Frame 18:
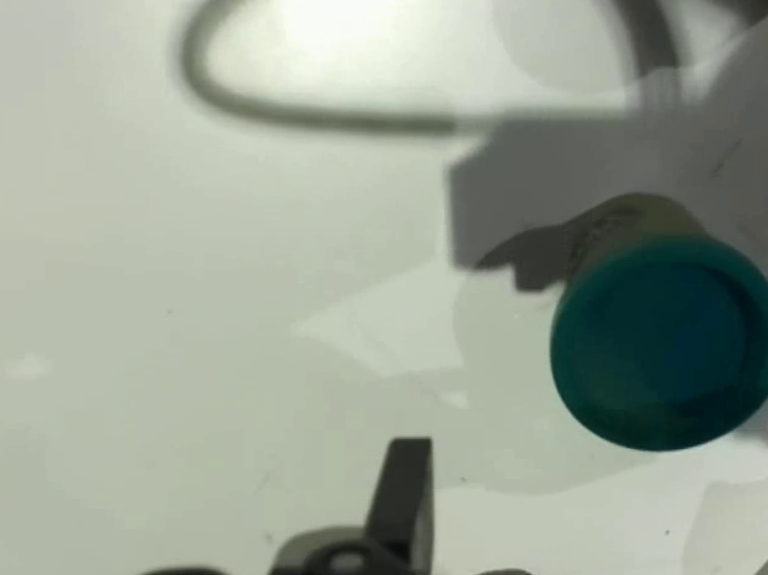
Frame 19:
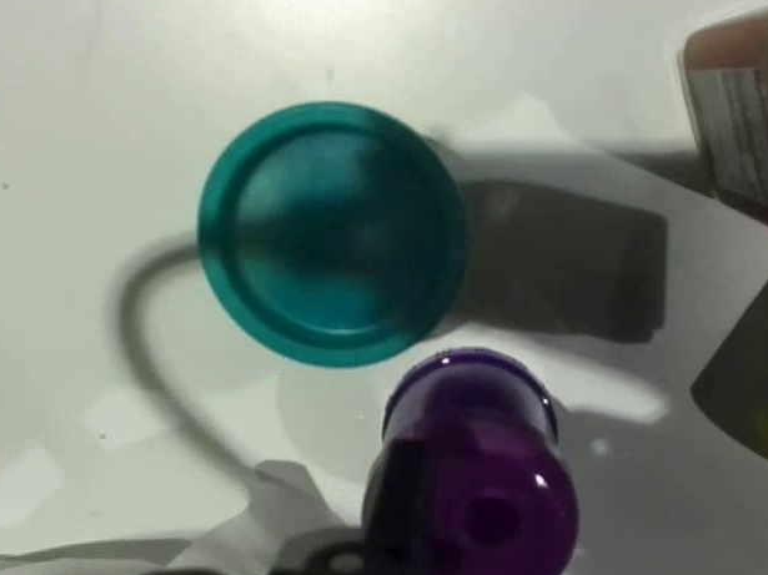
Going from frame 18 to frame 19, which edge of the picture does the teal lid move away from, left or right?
Right.
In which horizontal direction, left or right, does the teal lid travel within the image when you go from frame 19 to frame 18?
Right.
